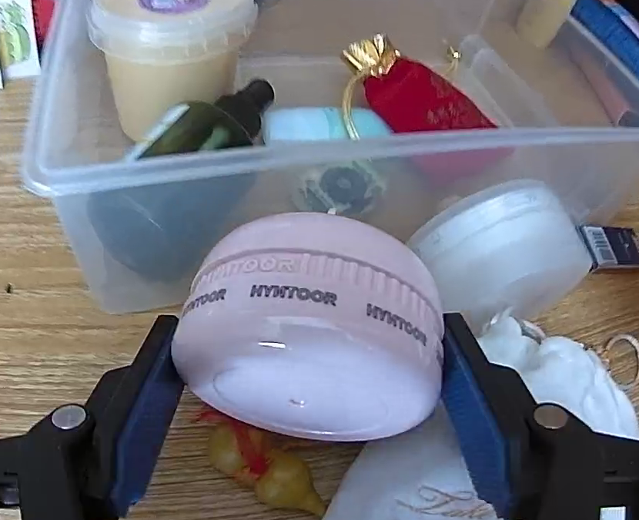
How far is it from the round pink HYNTOOR case near 312,330 over to the dark bottle near 205,129 in cm?
9.0
How far is it from the surface at 624,442 over to the lidded cream tub near 170,45 in cm?
17.0
How far is it from the small yellow trinket near 266,472 over to the red pouch near 420,95 in cm?
17.6
How far is it from the white drawstring pouch near 466,514 over to the white round jar near 505,245 in cm?
7.7
How far is it from the surface at 627,413 over to the surface at 168,142 in cm?
16.6
How far is it from the surface at 248,15 over to the surface at 389,320 in cm?
13.0
I'd like the distance from the camera to the small yellow trinket near 266,472. (Unit: cm)
12.2
